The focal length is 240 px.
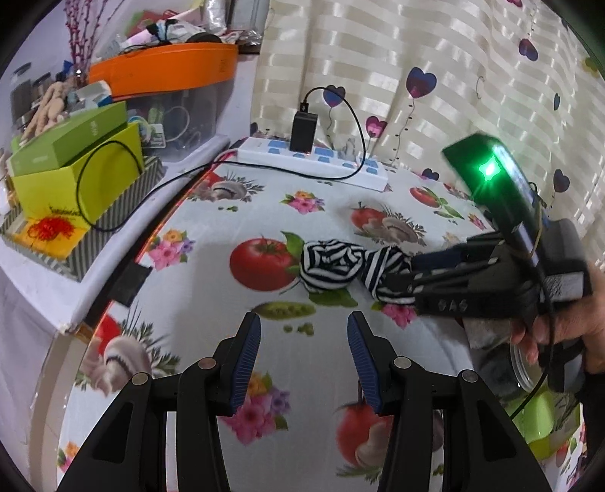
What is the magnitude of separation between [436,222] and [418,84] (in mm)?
268

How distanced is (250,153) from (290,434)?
14.85 inches

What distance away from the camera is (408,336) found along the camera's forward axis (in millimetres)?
193

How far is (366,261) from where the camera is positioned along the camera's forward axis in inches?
8.77

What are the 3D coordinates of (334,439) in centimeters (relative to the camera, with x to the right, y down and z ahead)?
(2.3, 13.7, 12.3)

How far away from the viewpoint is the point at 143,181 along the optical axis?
268mm

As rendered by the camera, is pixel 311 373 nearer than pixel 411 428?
No

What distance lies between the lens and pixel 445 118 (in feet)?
1.183

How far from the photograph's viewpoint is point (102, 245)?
0.663 ft

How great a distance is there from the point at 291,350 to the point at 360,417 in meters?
0.077

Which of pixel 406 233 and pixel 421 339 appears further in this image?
pixel 406 233

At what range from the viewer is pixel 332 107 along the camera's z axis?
15.78 inches

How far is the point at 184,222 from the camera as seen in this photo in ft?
0.823

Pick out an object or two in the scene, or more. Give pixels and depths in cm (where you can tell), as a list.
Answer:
- orange-lidded bin [162, 71]
- black charger [303, 132]: 35.2 cm
- white power strip [314, 158]: 36.9 cm
- black-and-white striped cloth [333, 265]: 21.0 cm

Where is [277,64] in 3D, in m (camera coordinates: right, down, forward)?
(-0.048, -0.360, 0.360)

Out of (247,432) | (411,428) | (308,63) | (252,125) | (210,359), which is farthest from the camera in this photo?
(252,125)

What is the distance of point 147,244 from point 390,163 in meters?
0.491

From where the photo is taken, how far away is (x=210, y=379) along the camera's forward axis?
0.067 m
